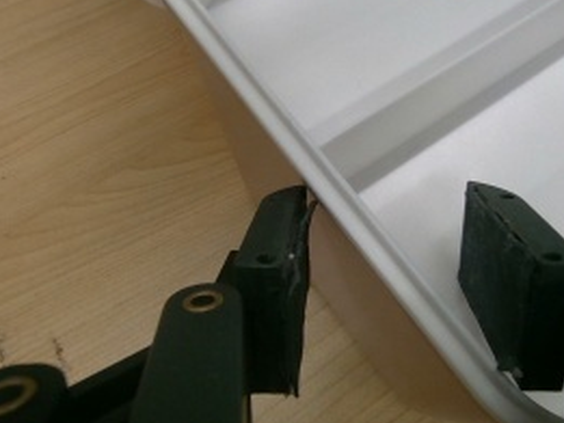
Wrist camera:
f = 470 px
**Can you tell me whether the spot at pixel (433, 31) or the spot at pixel (534, 301) is closer to the camera?**
spot at pixel (534, 301)

**Where along the depth axis is the spot at pixel (441, 219), counting from the camera in cm? Round it. Digits only.**
11

**camera to the spot at pixel (390, 26) distance pls
Use cm. Round it. Digits only.**
13

**the depth at the spot at pixel (128, 121) in cm? Round it. Digits only.**
26

**Work out how far the spot at pixel (364, 186) is from the camera's viewpoint. Use cm. Round it. Digits only.**
11

**Would you say the spot at pixel (243, 206) sits under 10 cm away from the camera? Yes or no?**
No

